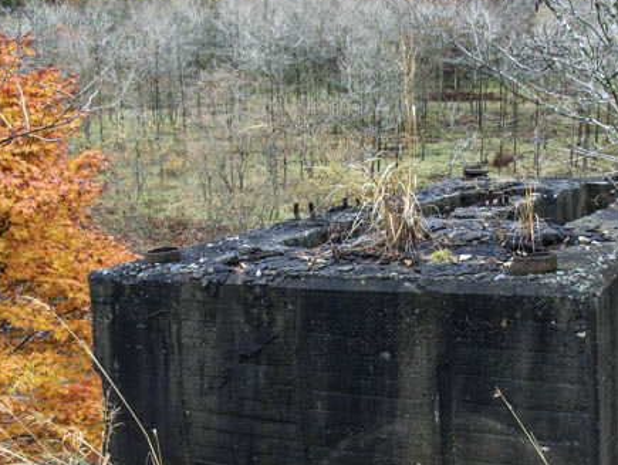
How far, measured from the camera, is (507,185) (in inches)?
326

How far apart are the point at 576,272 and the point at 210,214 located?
59.7 ft

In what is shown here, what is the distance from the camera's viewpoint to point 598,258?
454cm

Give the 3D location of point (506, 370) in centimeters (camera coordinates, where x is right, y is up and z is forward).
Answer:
(110, -77, 415)

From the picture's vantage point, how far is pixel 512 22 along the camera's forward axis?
1834cm

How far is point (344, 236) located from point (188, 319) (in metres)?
1.49

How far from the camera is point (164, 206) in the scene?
23182mm

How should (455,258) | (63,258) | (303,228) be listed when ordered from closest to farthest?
(455,258) → (303,228) → (63,258)

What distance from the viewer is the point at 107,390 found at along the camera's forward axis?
5.42m

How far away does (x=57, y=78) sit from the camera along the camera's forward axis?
32.1 ft

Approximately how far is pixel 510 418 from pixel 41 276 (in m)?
5.57

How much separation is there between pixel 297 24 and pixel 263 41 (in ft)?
7.86

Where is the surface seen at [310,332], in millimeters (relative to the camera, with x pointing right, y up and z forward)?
(10, -620, 4698)

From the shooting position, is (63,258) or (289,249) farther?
(63,258)

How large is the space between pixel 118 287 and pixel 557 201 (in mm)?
4901

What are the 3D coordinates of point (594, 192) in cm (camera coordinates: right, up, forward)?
(345, 48, 900)

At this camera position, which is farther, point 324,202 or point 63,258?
point 63,258

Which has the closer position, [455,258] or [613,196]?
[455,258]

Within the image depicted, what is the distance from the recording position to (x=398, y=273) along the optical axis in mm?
4564

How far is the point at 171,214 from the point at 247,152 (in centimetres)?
456

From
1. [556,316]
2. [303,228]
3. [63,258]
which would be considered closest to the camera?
[556,316]

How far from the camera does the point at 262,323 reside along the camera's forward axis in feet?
15.9

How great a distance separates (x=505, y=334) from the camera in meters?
4.14
